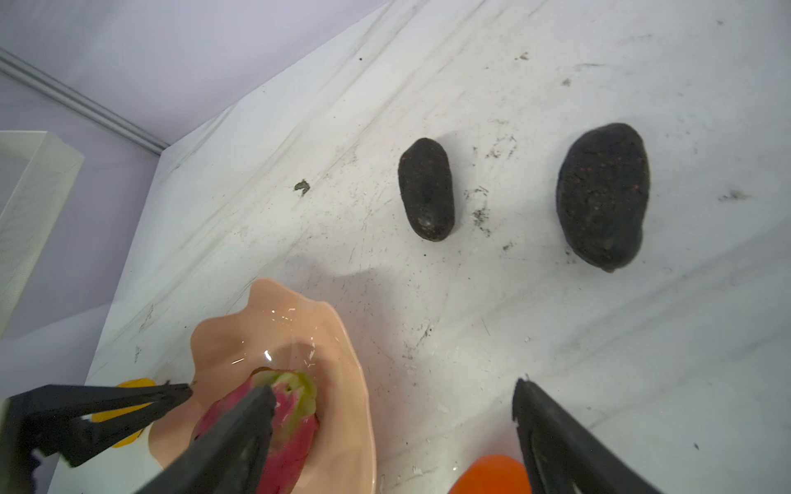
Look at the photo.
[request] Were the larger avocado near (604, 195) exchanged with an item placed at the very middle of the picture, in which direction, left or right, would the item be carried? Format: JSON
[reply] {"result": "right"}
[request] Suppose the camera were aimed squarely at the smaller avocado near (425, 187). Which way, left or right, should it pan to center the larger avocado near (604, 195)? Format: JSON
[reply] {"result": "right"}
